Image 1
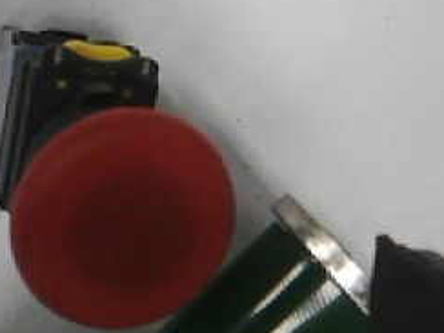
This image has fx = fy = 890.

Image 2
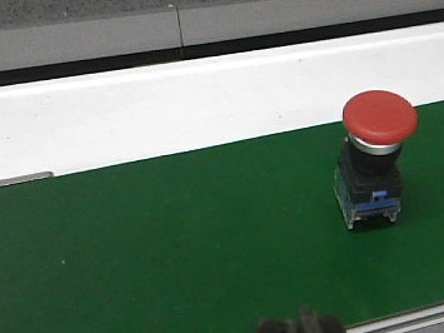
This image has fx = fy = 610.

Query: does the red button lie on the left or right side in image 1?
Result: Left
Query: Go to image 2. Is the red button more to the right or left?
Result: Right
